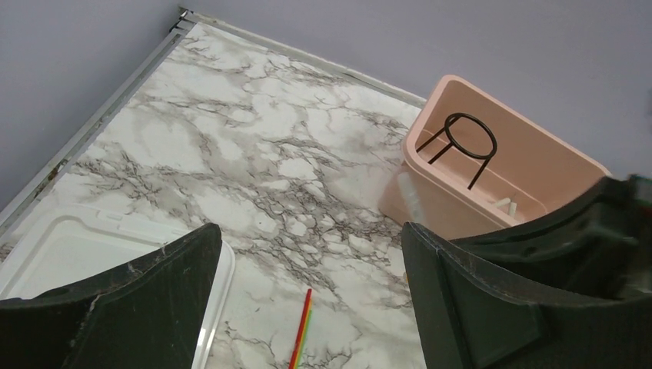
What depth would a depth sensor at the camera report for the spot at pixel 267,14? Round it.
63 cm.
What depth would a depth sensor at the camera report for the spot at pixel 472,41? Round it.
59 cm.
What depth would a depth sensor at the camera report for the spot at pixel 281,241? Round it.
43 cm.
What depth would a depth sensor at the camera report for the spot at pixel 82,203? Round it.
39 cm.
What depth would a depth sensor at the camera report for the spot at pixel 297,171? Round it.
50 cm.
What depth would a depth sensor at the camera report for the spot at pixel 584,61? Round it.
58 cm.
